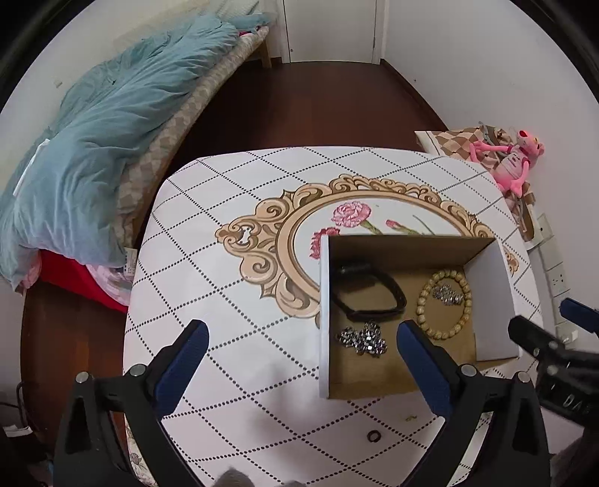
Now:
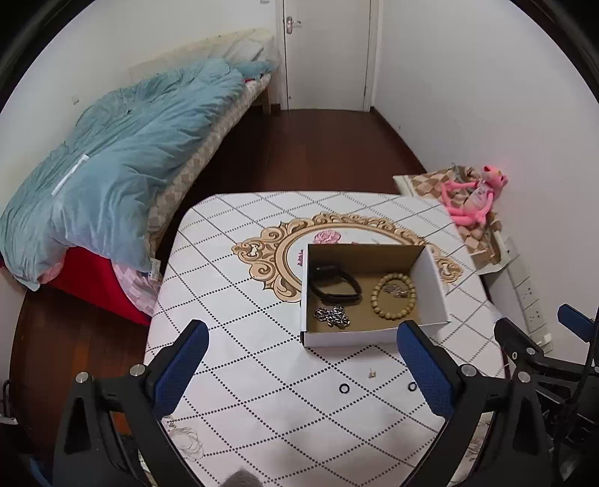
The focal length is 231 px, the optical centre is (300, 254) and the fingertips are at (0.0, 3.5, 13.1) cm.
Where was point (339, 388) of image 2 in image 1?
[368, 436]
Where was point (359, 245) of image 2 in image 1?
[405, 238]
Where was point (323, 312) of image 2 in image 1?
[349, 334]
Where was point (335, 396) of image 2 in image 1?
[361, 445]
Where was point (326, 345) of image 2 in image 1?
[354, 384]
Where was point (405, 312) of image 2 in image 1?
[458, 328]
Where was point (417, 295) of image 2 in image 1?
[472, 301]
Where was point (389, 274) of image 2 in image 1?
[439, 271]
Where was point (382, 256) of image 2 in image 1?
[434, 249]
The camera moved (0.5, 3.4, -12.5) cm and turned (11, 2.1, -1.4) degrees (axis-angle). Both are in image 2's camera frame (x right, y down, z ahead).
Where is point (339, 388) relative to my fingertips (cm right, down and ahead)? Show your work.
Same point in image 1: (368, 436)
Lens distortion: too large to triangulate
Estimated depth ≈ 25.3 cm
Right of the camera ≈ 5.0 cm
Down from the camera ≈ 16.9 cm
Offset = (right, down, depth) - fingertips = (5.0, 16.9, 25.3) - (0.0, 3.5, 13.1) = (5.0, 13.4, 12.2) cm
Would closing now pinch that exact spot? no
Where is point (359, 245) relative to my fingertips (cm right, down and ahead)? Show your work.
Same point in image 1: (405, 238)
Lens distortion: too large to triangulate
Estimated depth ≈ 30.4 cm
Right of the camera = (x - centre x) · depth / focal length = (359 - 300) · 30.4 / 231 = 7.8 cm
Down from the camera = (y - centre y) · depth / focal length = (245 - 254) · 30.4 / 231 = -1.2 cm
Offset = (right, down, depth) - fingertips = (7.8, -1.2, 30.4) - (0.0, 3.5, 13.1) = (7.8, -4.7, 17.3) cm
Would closing now pinch that exact spot? no
